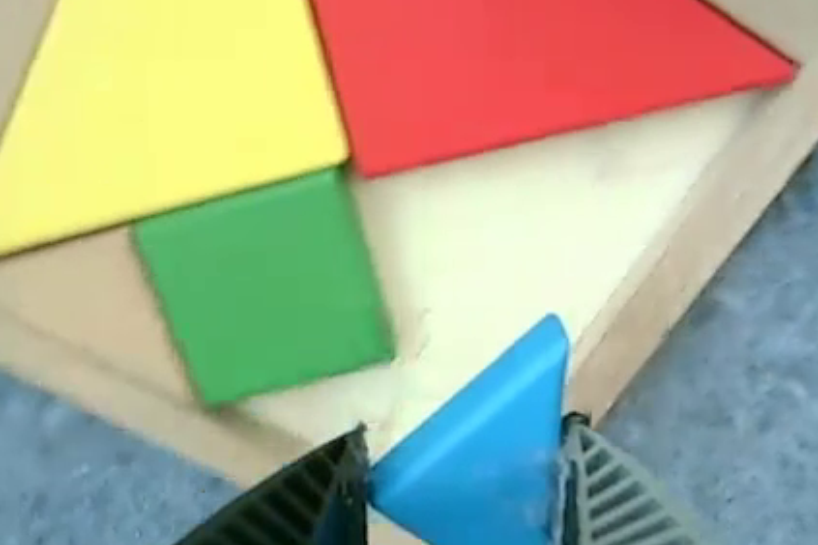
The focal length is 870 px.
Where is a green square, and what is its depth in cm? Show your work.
Location: (269, 285)
Edge pixels: (165, 319), (372, 261)
Size in pixels = sqrt((372 - 165)^2 + (319 - 261)^2) = 215 px
Physical size ≈ 3.6 cm
Depth = focal length * physical size / size in pixels = 870 * 3.6 / 215 = 14.6 cm
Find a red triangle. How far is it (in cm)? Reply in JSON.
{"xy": [499, 0], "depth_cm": 12.5}
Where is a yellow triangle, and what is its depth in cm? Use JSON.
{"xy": [173, 58], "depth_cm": 12.9}
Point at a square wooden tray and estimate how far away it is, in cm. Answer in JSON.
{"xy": [548, 240], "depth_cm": 14.6}
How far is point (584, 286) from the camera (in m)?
0.150
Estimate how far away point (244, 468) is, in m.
0.160
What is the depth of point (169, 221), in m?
0.139
